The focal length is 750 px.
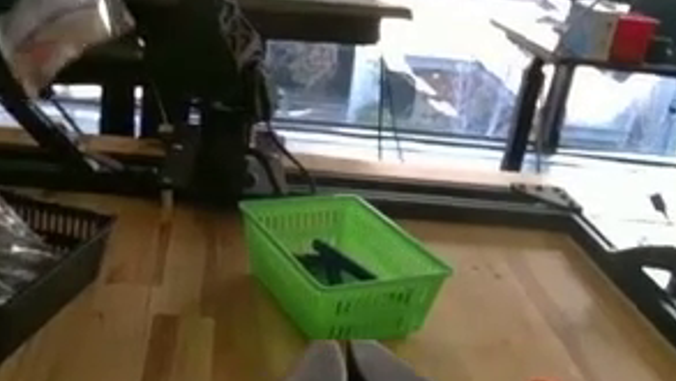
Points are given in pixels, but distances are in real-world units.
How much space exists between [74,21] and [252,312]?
0.279m

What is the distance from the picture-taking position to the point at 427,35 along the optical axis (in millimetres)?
3559

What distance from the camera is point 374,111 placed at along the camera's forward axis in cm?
362.4

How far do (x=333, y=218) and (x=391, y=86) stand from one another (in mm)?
3012

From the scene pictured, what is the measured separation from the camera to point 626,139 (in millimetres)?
3721

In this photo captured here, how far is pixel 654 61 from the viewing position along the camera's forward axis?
2.394m

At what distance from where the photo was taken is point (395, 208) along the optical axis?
77.3cm

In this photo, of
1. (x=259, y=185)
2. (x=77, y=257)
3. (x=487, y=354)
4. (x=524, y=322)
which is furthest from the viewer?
(x=259, y=185)

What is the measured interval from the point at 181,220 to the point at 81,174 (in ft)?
0.390

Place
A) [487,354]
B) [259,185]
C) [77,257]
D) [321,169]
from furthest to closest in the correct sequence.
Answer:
[321,169]
[259,185]
[487,354]
[77,257]

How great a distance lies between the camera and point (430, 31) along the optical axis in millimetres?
3553

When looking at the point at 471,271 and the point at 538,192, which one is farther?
the point at 538,192

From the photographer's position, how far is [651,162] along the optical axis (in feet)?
12.332

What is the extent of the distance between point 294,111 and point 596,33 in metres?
1.583

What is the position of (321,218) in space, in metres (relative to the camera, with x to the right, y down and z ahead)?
(-0.015, 0.024, 0.640)

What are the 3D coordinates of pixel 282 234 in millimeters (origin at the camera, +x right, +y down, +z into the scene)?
(-47, 37, 623)

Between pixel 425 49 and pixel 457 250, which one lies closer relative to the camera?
pixel 457 250

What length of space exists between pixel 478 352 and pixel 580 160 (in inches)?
132.95

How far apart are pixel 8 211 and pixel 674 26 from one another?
2.403 metres

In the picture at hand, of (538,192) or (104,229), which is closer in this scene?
(104,229)

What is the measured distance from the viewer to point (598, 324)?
61.7cm

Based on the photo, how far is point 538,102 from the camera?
9.131 ft

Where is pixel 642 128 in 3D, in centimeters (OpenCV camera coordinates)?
(145.1, -29.3, 370.9)
